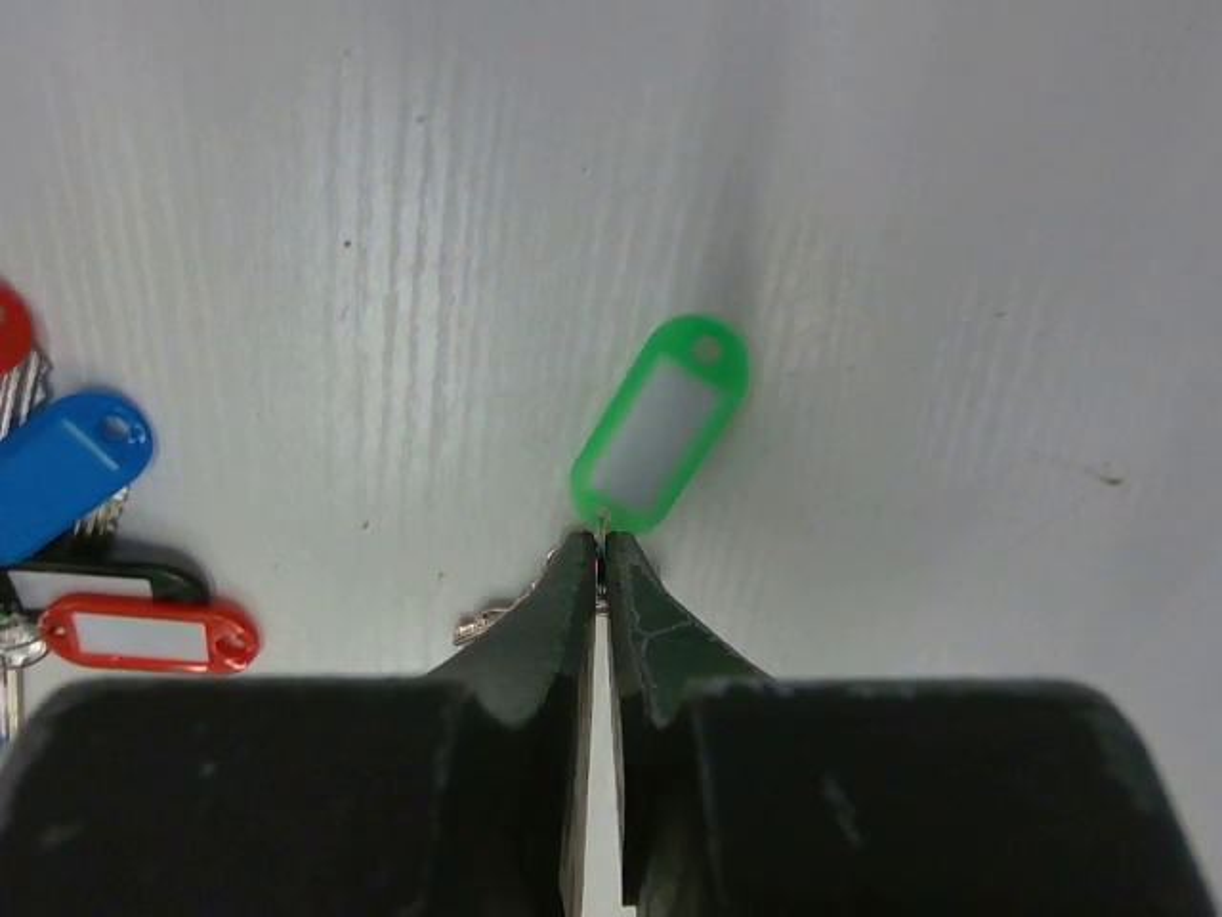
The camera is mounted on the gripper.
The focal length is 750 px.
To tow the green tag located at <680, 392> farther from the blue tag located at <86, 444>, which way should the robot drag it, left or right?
right
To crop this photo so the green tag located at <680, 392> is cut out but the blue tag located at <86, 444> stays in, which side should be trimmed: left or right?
right
